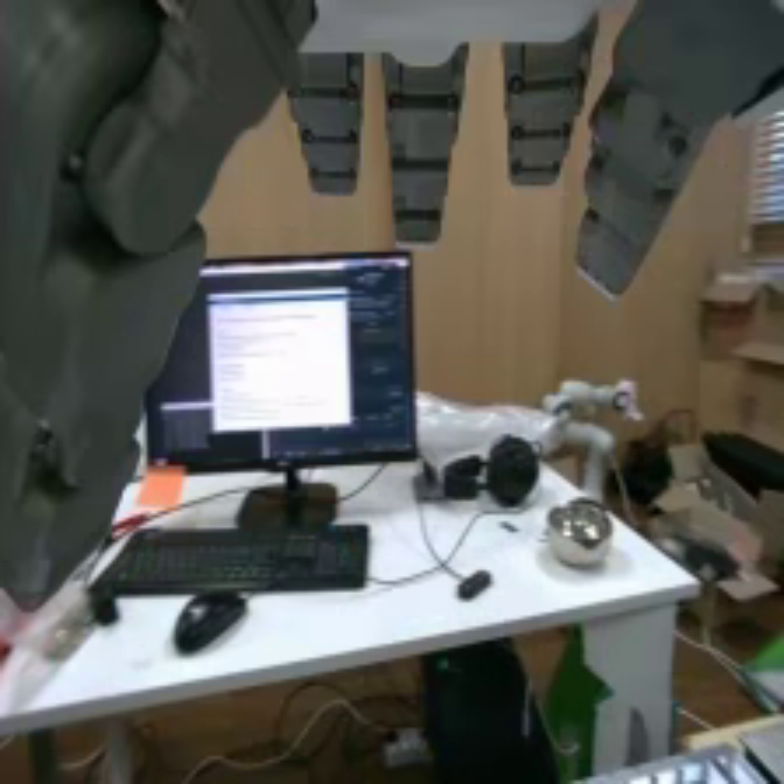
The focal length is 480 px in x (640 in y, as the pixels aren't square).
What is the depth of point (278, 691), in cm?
166.2
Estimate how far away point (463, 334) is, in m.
2.662
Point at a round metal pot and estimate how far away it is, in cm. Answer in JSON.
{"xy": [579, 533], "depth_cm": 80.8}
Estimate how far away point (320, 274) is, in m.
0.981
